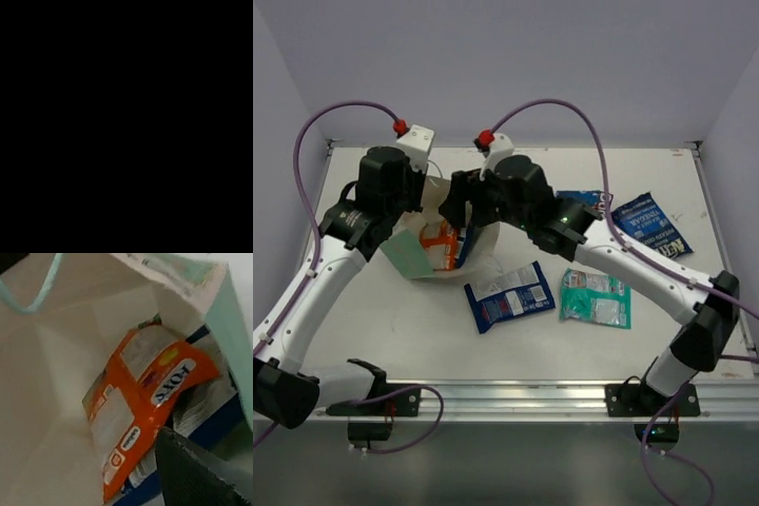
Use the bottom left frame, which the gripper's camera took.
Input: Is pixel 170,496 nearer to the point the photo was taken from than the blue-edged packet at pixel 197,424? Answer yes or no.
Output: Yes
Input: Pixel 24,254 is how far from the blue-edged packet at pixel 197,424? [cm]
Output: 16.7 cm
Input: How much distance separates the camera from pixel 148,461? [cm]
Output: 33.1 cm
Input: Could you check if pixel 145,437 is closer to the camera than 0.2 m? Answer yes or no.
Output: No
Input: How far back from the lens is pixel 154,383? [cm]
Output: 34.7 cm
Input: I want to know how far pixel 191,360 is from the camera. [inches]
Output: 13.1 in
